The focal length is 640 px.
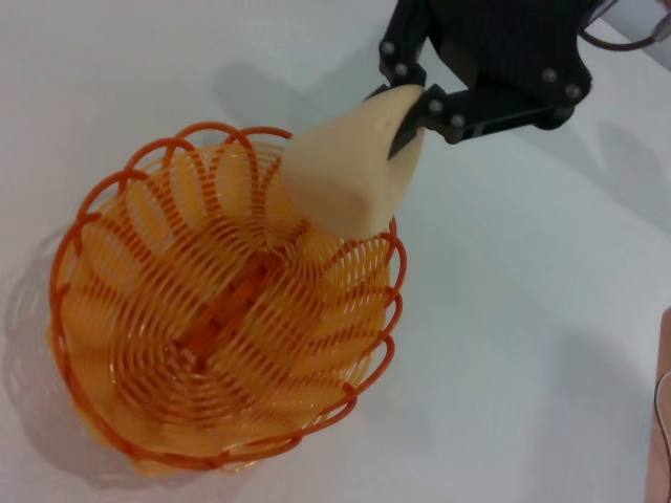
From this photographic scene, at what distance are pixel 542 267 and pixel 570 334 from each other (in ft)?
0.16

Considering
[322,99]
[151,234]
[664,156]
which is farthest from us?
[664,156]

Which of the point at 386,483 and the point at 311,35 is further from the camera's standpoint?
the point at 311,35

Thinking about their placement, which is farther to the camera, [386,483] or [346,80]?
[346,80]

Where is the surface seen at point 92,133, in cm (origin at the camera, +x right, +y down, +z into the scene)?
(-11.7, -6.0, 32.1)

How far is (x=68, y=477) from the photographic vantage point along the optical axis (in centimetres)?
23.3

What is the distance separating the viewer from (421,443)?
0.31 metres

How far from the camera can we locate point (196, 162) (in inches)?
11.52

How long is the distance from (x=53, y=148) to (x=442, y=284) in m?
0.22

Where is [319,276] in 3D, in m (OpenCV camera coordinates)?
(-0.005, 0.011, 0.314)

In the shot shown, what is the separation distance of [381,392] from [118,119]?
19.3 centimetres

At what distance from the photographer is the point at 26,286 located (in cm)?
26.4

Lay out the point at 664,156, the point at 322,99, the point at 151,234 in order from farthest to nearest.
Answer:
the point at 664,156 → the point at 322,99 → the point at 151,234

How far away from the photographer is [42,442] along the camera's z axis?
0.23 m

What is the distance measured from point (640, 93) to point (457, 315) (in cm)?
44.9

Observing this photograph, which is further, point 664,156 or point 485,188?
point 664,156

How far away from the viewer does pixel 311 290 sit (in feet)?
1.01

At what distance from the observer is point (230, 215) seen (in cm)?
30.7

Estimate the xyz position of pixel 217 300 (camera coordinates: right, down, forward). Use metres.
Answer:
(-0.049, 0.020, 0.281)

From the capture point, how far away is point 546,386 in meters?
0.37

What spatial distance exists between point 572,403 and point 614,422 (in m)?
0.03

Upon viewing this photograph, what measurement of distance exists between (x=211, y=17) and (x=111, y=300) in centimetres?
23.1

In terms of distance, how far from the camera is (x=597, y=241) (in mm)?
482
